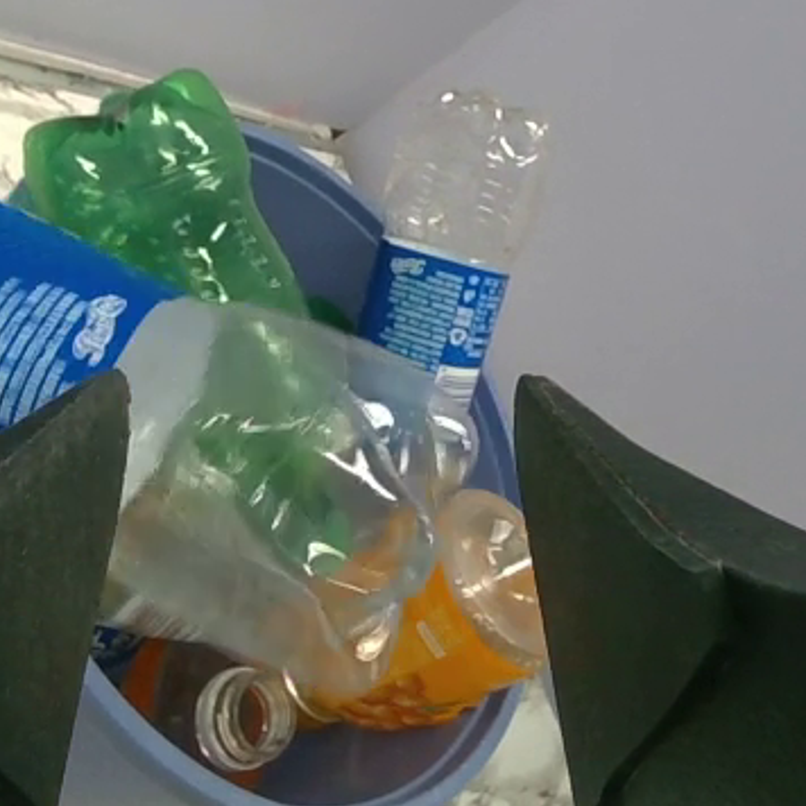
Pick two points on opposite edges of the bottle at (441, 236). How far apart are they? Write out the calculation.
True size ≈ 5.3 cm
Endpoints: (385, 218), (512, 261)
Size in the image = √((512 - 385)² + (261 - 218)²) = 134 px
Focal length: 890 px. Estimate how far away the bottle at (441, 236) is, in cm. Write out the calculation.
Depth = focal length · true size / size in the image = 890 · 5.3 / 134 = 35.2 cm
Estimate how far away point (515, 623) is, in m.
0.283
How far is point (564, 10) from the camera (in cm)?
84.8
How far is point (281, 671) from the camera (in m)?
0.282
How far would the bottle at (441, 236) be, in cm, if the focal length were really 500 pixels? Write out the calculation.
Depth = focal length · true size / size in the image = 500 · 5.3 / 134 = 19.8 cm
